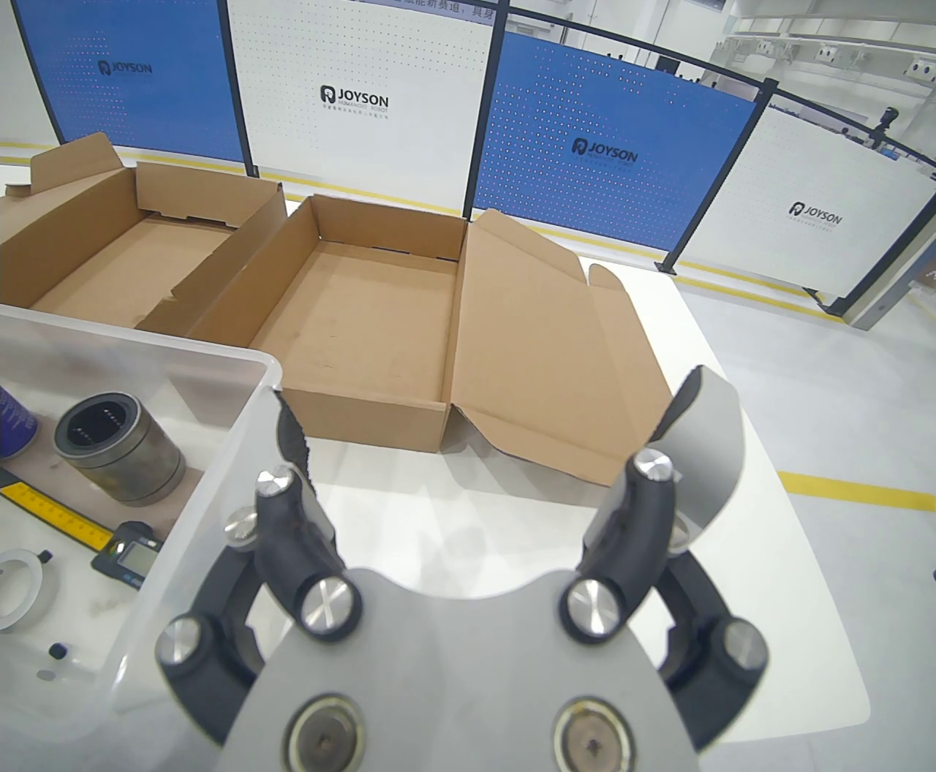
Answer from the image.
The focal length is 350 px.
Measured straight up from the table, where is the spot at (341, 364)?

Around 0.0 cm.

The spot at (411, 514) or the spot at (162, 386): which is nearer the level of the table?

The spot at (411, 514).

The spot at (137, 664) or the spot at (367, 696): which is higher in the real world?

The spot at (367, 696).

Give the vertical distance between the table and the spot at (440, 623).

Around 21.1 cm.

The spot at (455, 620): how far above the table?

Around 21.1 cm.

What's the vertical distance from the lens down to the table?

Around 27.9 cm.

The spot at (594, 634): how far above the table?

Around 21.8 cm.

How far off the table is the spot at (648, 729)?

Around 21.6 cm.

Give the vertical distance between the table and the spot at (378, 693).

Around 21.1 cm.

